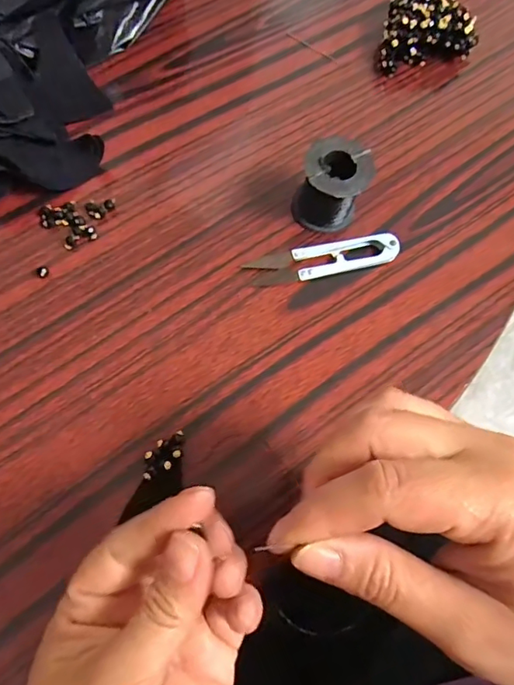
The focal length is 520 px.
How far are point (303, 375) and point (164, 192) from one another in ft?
0.517

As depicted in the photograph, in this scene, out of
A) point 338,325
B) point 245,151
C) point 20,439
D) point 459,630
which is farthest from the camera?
point 245,151

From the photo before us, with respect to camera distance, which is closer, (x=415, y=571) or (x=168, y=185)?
(x=415, y=571)

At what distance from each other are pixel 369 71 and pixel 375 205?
0.405 ft

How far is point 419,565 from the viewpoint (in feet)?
0.564

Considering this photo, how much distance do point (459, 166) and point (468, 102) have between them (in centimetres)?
6.8

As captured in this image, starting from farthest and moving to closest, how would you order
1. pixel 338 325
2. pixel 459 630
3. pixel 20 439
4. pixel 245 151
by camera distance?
pixel 245 151
pixel 338 325
pixel 20 439
pixel 459 630

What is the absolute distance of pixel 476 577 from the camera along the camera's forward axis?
6.46 inches

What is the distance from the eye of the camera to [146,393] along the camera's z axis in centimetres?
30.6

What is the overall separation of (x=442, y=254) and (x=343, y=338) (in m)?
0.097

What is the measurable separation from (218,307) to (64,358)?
0.319ft

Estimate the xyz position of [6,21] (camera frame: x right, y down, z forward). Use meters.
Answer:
(-0.173, -0.221, 0.361)

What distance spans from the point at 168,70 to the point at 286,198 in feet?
0.469

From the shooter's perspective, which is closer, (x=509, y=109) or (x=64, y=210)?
(x=64, y=210)

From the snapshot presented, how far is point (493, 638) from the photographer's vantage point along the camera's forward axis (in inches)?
6.25

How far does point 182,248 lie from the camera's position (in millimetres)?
343

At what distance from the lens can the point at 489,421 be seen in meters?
1.049

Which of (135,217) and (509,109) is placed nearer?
(135,217)

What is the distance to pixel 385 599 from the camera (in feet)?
0.551

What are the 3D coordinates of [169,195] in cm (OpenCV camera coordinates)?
(-5.9, -10.0, 35.7)

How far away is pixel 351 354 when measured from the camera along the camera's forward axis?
1.068 ft

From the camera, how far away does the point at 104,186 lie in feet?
1.168

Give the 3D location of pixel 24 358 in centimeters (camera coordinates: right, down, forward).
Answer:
(-13.7, 0.9, 30.9)
